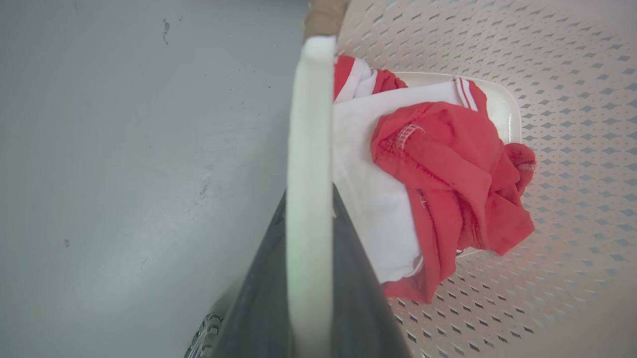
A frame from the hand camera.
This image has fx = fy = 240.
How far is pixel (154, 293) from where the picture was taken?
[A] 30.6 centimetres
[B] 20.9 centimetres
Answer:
[A] 30.6 centimetres
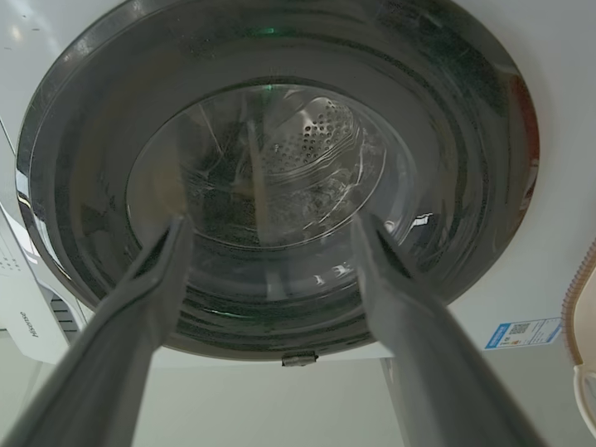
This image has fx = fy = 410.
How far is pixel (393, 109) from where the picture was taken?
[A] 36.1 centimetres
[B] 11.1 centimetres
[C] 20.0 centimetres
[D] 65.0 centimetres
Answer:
[A] 36.1 centimetres
